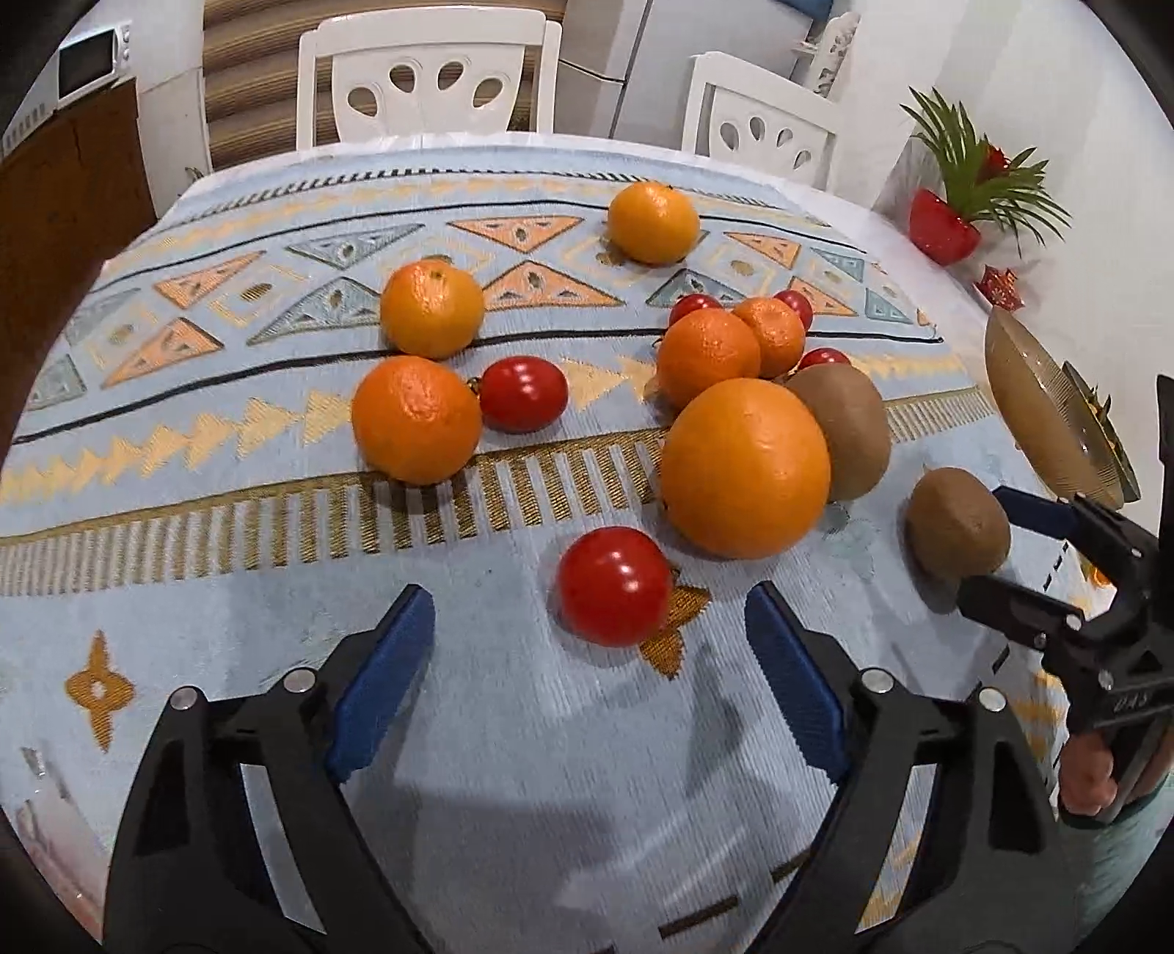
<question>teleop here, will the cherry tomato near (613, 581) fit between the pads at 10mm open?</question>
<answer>no</answer>
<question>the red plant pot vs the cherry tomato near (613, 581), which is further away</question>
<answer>red plant pot</answer>
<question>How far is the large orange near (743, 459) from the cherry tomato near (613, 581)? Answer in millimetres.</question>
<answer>48</answer>
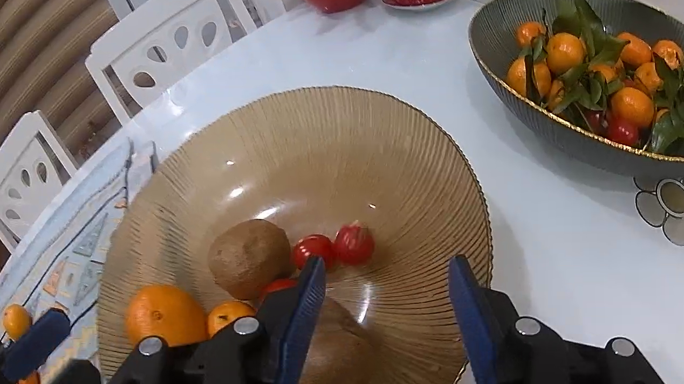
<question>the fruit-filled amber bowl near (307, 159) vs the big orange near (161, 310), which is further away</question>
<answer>fruit-filled amber bowl</answer>
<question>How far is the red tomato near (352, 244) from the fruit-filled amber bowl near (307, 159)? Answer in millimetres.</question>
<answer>91</answer>
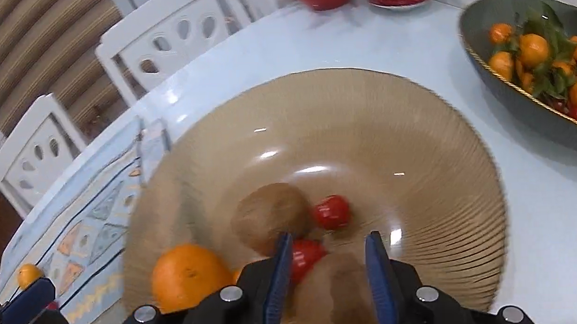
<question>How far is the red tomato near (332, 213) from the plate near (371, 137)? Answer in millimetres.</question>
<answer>75</answer>
